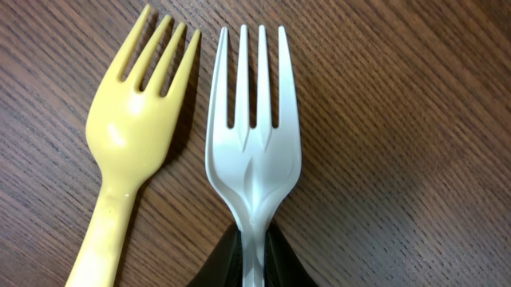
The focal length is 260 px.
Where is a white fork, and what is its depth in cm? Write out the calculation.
Pixel: (252, 155)
Endpoints: (205, 155), (300, 155)
Apparent size = 300 - 205 = 95 px
Actual size ≈ 3.2 cm
Distance = focal length * actual size / apparent size = 260 * 3.2 / 95 = 8.8 cm
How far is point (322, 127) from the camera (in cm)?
9.0
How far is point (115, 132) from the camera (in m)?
0.080
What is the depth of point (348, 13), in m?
0.084
